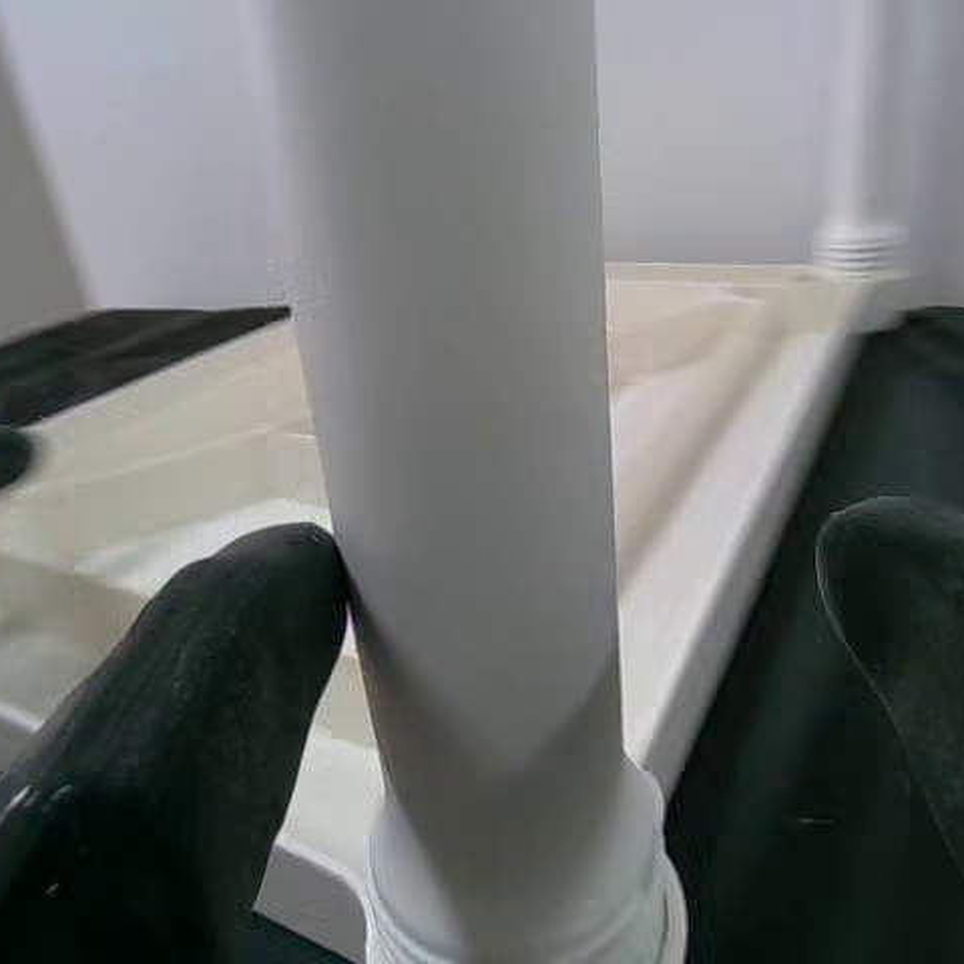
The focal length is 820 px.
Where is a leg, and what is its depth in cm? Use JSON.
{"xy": [466, 402], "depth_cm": 7.7}
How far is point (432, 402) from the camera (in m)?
0.077
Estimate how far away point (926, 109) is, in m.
0.487
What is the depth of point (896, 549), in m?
0.083
